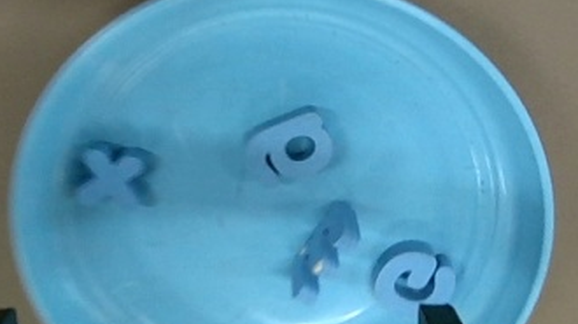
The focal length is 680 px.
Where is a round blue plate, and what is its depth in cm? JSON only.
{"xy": [163, 296], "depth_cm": 28.1}
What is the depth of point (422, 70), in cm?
24.4
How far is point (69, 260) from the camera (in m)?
0.27
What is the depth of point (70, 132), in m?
0.25
